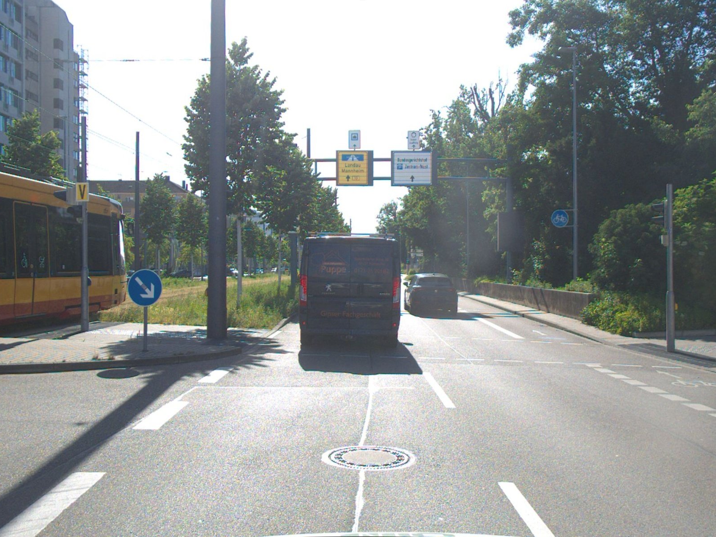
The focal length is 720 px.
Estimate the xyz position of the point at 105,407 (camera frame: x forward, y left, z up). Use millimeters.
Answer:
(7974, 2779, -1460)

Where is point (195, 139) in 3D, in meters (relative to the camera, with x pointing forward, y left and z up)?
(20.70, 4.67, 3.51)

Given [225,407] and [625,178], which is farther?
[625,178]

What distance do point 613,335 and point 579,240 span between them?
33.4 ft

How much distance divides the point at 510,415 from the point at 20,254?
39.2 feet

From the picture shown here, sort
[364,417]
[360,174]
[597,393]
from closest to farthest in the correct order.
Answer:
[364,417]
[597,393]
[360,174]

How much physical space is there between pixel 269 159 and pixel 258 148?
16.8 inches

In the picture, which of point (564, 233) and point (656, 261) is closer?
point (656, 261)

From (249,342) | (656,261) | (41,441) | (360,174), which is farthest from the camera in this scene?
(360,174)

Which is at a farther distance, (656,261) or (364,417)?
(656,261)

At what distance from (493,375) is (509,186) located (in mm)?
26868

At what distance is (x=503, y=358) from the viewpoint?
1333cm

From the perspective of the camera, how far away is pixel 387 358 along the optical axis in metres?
12.9

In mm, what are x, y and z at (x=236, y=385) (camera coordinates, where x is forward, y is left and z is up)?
(9634, 1622, -1486)

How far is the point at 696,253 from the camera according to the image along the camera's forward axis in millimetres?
19520

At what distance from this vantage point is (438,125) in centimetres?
6109

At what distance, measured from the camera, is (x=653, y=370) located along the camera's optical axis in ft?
39.4

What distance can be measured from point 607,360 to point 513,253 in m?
31.1

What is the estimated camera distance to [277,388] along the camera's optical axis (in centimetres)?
940

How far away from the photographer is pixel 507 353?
47.1 feet

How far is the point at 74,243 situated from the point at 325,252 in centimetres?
595

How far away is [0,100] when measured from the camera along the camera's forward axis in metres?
70.8

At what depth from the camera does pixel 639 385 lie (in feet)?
34.3
